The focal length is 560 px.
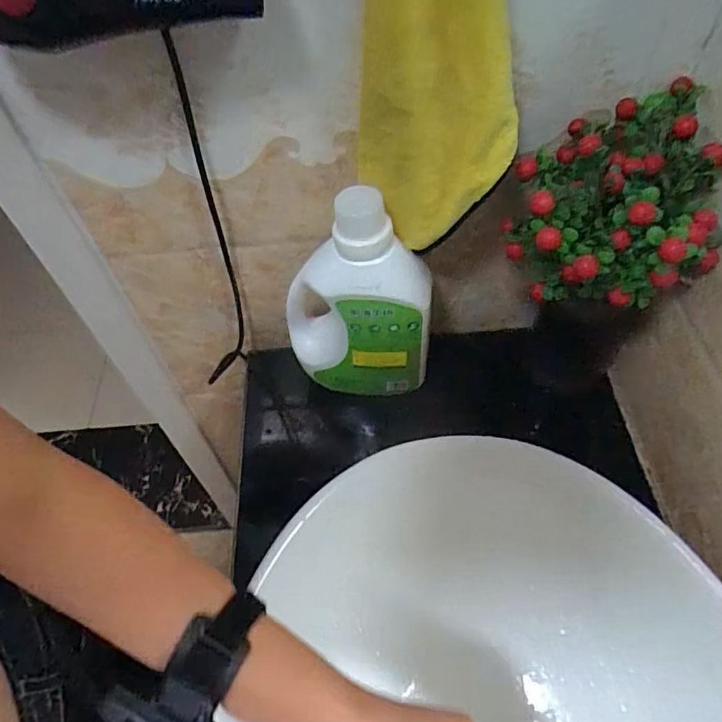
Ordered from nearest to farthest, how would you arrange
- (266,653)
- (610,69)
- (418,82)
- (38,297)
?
(266,653) → (418,82) → (610,69) → (38,297)

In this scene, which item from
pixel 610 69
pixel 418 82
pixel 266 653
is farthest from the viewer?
pixel 610 69

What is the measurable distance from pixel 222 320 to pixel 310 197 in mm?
227

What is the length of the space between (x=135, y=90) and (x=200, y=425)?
0.60m

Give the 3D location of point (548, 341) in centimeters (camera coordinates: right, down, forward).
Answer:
(25.0, -2.6, 74.5)

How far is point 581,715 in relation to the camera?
1.583 feet

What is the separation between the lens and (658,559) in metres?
0.47

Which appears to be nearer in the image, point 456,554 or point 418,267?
point 456,554

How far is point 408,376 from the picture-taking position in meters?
0.66

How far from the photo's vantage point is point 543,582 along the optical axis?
51.3 centimetres

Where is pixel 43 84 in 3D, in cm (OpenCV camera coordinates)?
(-26.6, -23.2, 46.3)

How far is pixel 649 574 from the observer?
0.47 metres

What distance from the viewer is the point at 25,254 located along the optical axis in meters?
0.63

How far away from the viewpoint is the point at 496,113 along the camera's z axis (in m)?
0.44

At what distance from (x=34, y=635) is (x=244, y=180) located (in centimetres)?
43.0

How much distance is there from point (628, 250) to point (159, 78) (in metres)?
0.41

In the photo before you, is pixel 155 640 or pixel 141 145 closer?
pixel 155 640

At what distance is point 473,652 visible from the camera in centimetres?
51.7

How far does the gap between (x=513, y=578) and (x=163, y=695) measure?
1.090ft

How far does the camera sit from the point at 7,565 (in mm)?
307

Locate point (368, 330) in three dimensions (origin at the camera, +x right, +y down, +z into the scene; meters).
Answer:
(0.008, -0.033, 0.600)

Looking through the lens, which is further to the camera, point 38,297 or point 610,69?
point 38,297

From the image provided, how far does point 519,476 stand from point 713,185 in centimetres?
29.1
